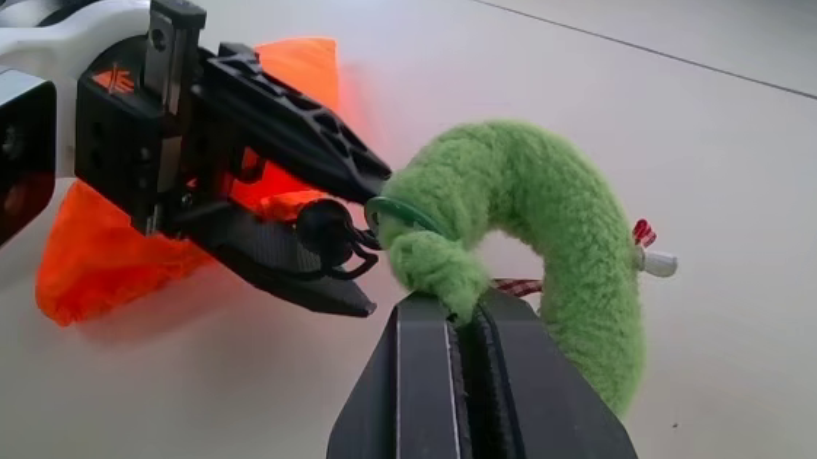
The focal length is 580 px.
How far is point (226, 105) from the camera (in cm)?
17.4
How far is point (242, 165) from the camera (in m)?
0.20
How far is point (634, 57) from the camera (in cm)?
31.8
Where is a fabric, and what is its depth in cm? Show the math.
Position in the image: (506, 175)
Edges: (404, 169), (639, 304)
Size in pixels = sqrt((639 - 404)^2 + (304 - 169)^2) = 271 px
True size ≈ 5.5 cm
Distance = focal length * true size / size in pixels = 580 * 5.5 / 271 = 11.8 cm
